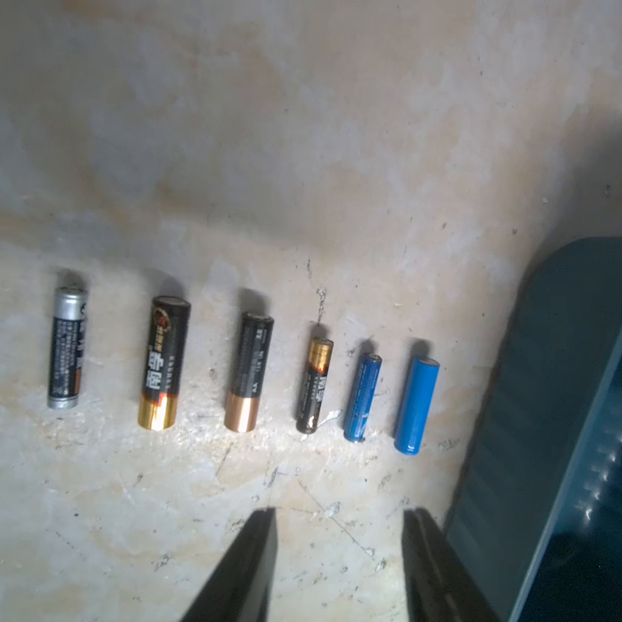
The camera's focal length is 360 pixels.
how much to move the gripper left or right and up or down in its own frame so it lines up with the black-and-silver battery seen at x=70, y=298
3.9 inches to the left, then 1.5 inches up
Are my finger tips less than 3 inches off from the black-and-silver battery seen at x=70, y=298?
no
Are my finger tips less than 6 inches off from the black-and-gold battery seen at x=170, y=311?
yes
